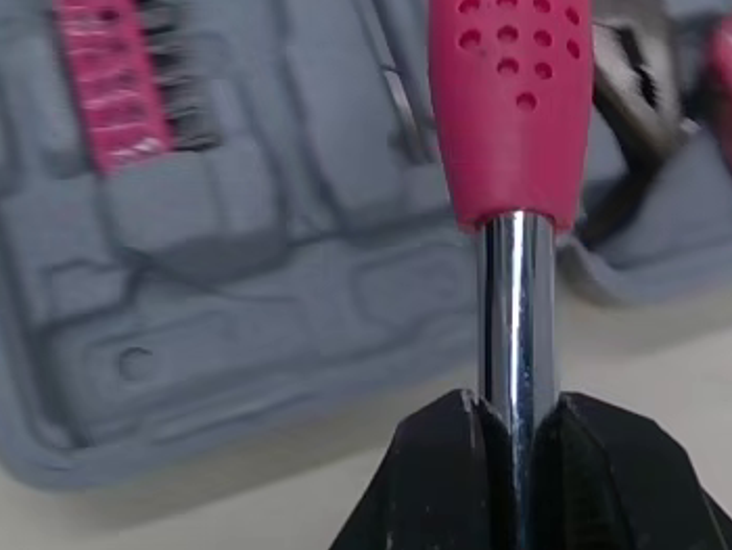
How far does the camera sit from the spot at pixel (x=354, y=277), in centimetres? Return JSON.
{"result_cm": 18.6}

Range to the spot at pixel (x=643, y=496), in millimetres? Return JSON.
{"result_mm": 67}

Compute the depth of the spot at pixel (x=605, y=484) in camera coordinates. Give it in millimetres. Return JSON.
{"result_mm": 70}

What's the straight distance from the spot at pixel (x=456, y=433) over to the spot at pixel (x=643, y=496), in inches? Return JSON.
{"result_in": 0.8}

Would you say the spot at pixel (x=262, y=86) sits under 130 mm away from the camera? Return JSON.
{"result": false}

